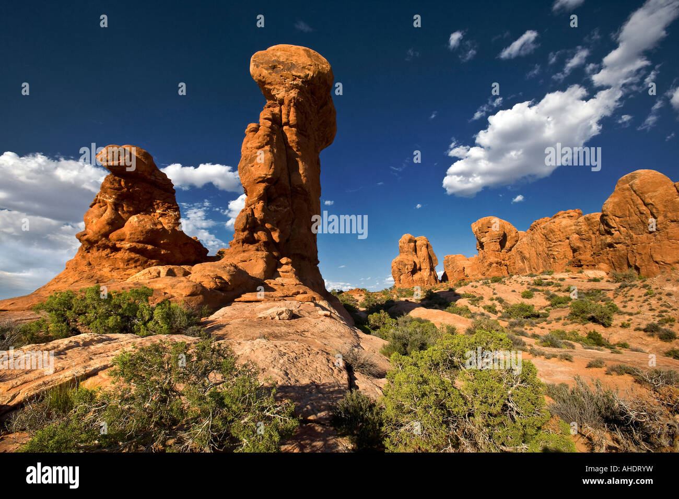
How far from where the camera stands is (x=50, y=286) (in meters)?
11.3

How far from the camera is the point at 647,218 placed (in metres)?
24.3

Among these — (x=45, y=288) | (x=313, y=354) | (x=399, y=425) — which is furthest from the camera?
(x=45, y=288)

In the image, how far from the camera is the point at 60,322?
6867 mm

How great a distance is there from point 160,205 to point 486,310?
105ft

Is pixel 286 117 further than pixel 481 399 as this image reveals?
Yes

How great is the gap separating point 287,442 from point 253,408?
115 cm

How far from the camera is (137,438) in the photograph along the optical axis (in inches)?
111

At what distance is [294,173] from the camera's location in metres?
20.0

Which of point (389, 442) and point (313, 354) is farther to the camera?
point (313, 354)

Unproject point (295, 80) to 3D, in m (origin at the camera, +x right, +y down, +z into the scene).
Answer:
(-3.54, -13.57, 20.03)

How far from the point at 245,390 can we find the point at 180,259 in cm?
1394

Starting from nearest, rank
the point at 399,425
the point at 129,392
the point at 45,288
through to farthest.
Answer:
the point at 129,392 < the point at 399,425 < the point at 45,288

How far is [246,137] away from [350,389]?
1844 centimetres

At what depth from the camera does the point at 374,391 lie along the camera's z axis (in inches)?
223

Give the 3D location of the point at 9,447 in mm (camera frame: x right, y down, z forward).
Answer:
(-3849, 2309, 2906)

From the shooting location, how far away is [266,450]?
2.80 metres

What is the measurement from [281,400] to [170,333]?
509 cm

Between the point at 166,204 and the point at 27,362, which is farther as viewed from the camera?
the point at 166,204

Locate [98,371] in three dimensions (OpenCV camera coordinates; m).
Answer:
(-4.32, 2.19, 4.48)

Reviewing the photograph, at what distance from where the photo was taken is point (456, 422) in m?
3.57

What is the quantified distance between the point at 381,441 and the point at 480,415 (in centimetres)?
153

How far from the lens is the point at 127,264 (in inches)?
505
